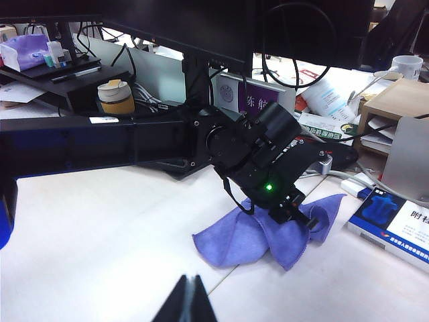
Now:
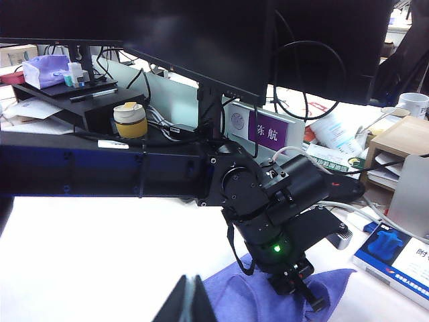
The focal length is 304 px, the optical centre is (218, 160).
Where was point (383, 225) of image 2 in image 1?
[377, 189]
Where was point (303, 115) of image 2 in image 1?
[294, 83]
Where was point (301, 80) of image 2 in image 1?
[291, 47]
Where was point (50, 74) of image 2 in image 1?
[29, 55]
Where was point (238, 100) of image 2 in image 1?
[226, 71]
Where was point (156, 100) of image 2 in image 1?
[142, 77]
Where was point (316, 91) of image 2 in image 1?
[306, 57]
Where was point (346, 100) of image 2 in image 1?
[336, 64]
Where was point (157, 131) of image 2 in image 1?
[145, 108]
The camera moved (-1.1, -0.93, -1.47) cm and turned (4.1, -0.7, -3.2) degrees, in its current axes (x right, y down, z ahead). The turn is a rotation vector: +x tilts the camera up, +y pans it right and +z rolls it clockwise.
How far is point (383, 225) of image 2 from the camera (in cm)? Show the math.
In image 1: (377, 189)
Lens distortion: small
Corrected for the turn = (377, 189) rotated by (-4.1, 0.7, 3.2) degrees = (381, 221)
Disparity in y = 221 - 225 = -4 px, too small to triangulate
Estimated depth: about 54.7 cm
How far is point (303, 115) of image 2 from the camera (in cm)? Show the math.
In image 1: (294, 83)
Lens distortion: small
Corrected for the turn = (294, 83) rotated by (-4.1, 0.7, 3.2) degrees = (300, 110)
Disparity in y = 110 - 115 = -5 px, too small to triangulate
Estimated depth: about 79.5 cm
